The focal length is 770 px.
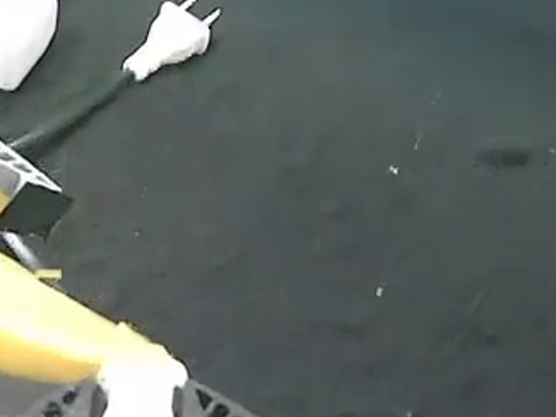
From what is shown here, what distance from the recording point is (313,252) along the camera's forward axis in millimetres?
253

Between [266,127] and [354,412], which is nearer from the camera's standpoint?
[354,412]

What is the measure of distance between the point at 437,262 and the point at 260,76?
0.344 feet

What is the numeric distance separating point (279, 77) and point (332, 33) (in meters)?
0.042

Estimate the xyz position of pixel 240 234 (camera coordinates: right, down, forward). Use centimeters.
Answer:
(-1.2, 0.9, 25.2)

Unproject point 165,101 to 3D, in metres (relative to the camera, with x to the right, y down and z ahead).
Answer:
(-0.042, -0.040, 0.291)

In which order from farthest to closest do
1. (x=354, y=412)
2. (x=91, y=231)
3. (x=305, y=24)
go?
(x=305, y=24) → (x=91, y=231) → (x=354, y=412)

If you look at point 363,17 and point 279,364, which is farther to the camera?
point 363,17

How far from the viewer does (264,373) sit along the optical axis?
221 millimetres

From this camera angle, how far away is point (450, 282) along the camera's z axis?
0.839ft

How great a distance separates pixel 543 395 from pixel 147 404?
0.154 metres

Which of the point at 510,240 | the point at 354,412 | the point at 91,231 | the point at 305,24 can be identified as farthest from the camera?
the point at 305,24

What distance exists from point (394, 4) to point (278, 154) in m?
0.121

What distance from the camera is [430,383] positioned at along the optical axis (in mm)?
229

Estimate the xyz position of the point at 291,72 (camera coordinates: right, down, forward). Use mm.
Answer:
(5, -54, 317)

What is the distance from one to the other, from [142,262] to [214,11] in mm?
143

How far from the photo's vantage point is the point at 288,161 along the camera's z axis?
0.920 ft

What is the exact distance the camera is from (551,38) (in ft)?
1.205

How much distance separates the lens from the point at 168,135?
279 millimetres

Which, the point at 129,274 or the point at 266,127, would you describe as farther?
the point at 266,127

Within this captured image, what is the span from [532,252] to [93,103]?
0.531 feet

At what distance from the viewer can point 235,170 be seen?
0.894 ft

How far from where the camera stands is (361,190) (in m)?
0.277
